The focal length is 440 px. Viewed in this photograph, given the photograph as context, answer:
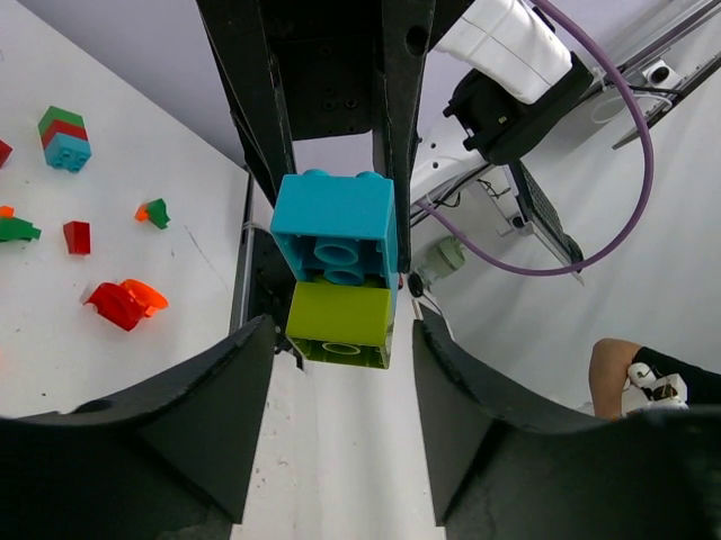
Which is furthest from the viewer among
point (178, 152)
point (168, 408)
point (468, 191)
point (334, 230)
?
point (468, 191)

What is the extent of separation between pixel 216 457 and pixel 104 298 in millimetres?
380

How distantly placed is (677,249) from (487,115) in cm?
121.9

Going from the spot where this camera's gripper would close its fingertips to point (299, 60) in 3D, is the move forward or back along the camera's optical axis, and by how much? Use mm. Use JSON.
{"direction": "forward", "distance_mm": 21}

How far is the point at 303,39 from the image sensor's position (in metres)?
0.163

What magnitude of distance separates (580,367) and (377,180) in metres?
1.829

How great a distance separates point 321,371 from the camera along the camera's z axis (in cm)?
64.4

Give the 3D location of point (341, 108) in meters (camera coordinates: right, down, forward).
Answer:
(-0.008, -0.072, 0.193)

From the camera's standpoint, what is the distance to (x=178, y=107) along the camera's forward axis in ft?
2.331

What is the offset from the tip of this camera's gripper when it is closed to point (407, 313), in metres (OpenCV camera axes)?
(0.113, 0.072, 0.832)

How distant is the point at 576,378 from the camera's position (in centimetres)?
173.9

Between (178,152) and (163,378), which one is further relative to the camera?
(178,152)

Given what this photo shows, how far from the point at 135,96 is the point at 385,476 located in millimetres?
662

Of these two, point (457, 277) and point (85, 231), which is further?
point (457, 277)

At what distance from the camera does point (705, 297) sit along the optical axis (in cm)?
146.4

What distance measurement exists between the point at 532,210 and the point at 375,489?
0.503 meters

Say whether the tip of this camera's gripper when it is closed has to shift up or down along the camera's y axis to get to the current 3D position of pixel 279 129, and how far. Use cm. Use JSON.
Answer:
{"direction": "up", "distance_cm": 6.6}

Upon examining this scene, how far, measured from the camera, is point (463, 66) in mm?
718

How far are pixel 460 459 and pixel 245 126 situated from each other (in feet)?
0.490

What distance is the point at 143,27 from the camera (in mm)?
623

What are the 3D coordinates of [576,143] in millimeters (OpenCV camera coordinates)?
(504, -300, 1015)

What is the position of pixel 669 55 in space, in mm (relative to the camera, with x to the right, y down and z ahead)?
(576, -403, 808)

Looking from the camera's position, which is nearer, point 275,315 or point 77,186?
point 77,186

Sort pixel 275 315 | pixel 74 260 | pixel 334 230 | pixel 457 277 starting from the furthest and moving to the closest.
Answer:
1. pixel 457 277
2. pixel 275 315
3. pixel 74 260
4. pixel 334 230

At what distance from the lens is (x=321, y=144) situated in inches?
31.55

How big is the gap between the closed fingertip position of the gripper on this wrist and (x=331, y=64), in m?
0.103

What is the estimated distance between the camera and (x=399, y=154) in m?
0.153
